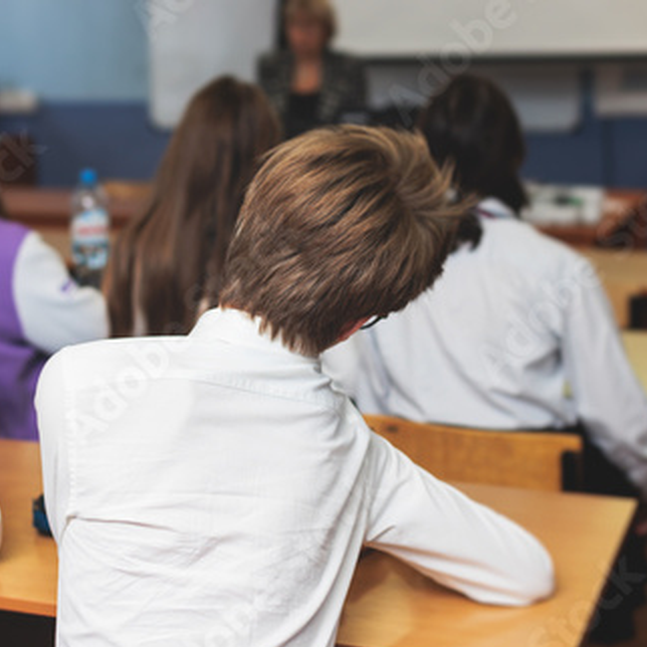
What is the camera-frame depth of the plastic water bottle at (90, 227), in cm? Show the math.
Edges: (90, 167), (89, 285)
Actual size across the line of sight ~ 34.8 cm
Size in the image = sqrt((90 - 89)**2 + (285 - 167)**2) = 118 px
Focal length ~ 1190 px
Depth = focal length * actual size / size in the image = 1190 * 34.8 / 118 = 350.9 cm
